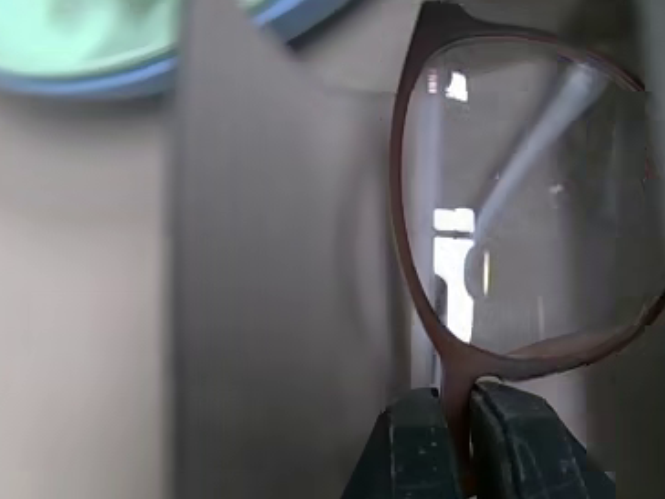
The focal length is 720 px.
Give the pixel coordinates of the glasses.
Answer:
[528,200]

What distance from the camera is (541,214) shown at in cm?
12.7

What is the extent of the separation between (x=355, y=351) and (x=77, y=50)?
4.78 inches

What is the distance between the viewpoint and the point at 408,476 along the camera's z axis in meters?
0.07

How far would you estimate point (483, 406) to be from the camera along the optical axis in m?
0.09

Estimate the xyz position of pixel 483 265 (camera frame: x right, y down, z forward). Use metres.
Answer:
(0.026, 0.003, 0.125)

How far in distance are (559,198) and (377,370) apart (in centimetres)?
4.5

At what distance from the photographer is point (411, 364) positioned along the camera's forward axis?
0.420 ft

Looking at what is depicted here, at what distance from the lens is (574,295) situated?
11.9cm

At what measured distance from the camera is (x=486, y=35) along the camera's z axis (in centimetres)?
13.7

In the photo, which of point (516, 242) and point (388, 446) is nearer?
point (388, 446)

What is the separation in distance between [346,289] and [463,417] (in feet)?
0.15

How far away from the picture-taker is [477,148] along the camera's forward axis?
13.3 cm

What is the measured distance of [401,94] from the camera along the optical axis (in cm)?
13.8

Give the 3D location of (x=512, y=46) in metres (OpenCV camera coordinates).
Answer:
(0.033, -0.037, 0.135)

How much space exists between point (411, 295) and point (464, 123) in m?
0.03

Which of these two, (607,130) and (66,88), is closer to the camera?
(607,130)

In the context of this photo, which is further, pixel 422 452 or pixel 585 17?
pixel 585 17
